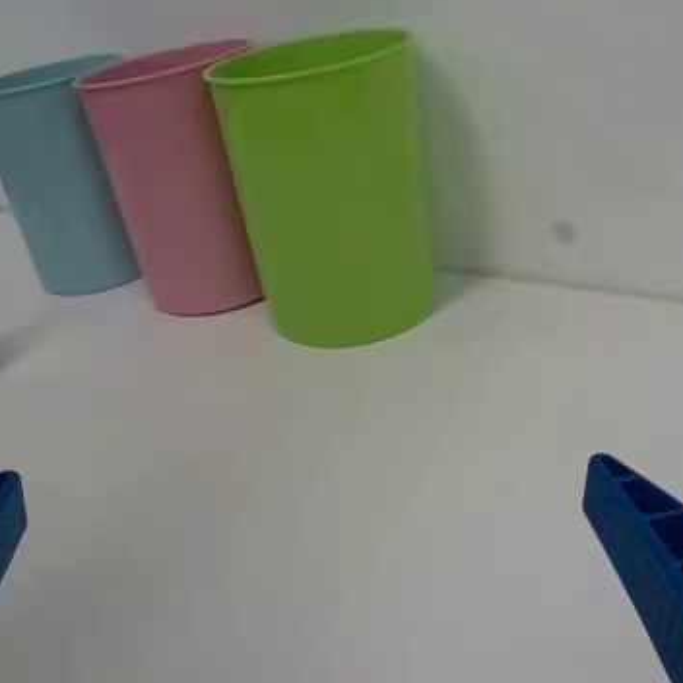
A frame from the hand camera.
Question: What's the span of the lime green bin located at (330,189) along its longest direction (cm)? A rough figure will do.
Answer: Around 25 centimetres long.

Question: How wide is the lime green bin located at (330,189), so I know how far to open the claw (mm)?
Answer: Best guess: 140 millimetres.

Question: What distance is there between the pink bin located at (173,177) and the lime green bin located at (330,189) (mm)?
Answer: They're about 155 millimetres apart.

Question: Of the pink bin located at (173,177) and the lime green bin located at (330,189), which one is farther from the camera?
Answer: The pink bin lies farther out.

